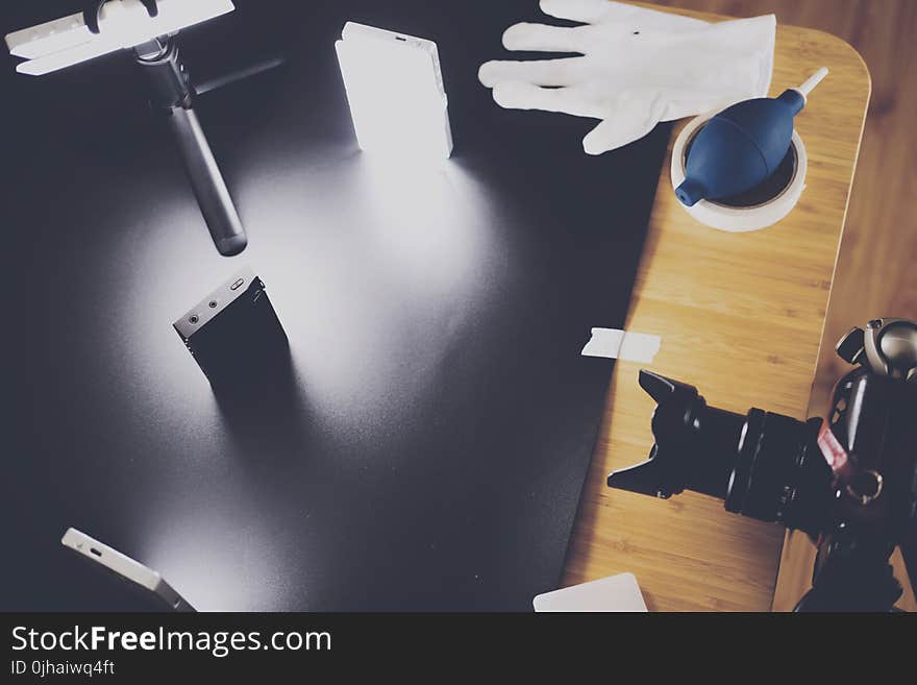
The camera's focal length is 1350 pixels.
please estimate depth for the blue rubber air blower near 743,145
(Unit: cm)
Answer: 94.1 cm
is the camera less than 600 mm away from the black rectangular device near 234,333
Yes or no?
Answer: No
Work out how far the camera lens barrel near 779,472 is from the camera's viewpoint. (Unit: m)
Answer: 0.865 m
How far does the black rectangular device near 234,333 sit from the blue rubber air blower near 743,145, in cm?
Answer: 37.9 cm
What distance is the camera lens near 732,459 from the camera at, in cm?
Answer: 87.4 cm
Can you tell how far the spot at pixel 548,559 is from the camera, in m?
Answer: 0.917 m
